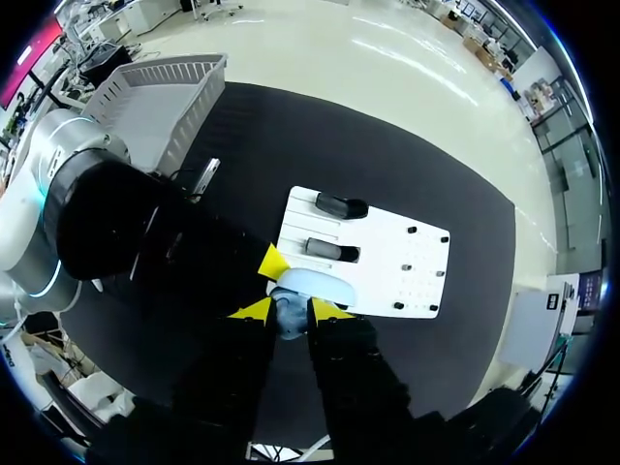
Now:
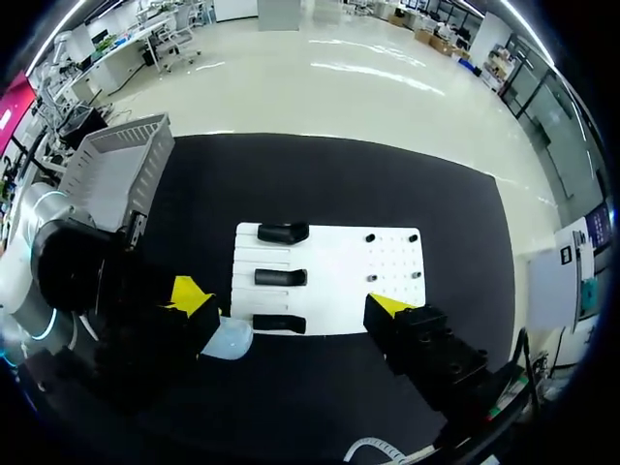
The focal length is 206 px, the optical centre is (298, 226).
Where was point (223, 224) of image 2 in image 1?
[271, 183]
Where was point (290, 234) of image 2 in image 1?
[346, 209]
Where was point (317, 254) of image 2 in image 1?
[364, 234]
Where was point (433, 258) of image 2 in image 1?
[454, 262]
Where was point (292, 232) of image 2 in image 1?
[348, 208]
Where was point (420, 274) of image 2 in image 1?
[443, 274]
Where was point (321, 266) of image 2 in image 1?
[368, 246]
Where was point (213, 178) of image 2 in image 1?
[268, 133]
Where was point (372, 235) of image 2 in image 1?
[414, 228]
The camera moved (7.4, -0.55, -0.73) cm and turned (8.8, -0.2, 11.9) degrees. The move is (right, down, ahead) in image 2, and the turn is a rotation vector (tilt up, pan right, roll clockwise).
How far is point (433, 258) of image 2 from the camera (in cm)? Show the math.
Same point in image 1: (454, 262)
Lens distortion: too large to triangulate
Depth by eye ≈ 29.5 cm
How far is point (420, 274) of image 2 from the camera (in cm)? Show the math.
Same point in image 1: (443, 274)
Lens distortion: too large to triangulate
Depth by eye ≈ 27.5 cm
